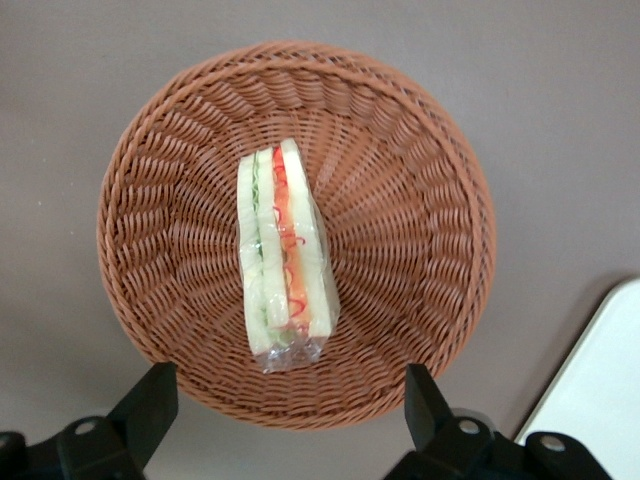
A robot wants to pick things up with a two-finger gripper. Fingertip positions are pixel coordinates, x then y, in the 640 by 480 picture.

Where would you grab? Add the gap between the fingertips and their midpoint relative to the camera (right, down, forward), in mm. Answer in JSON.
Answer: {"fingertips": [[229, 310], [350, 258]], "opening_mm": 84, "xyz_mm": [-21, 24, 240]}

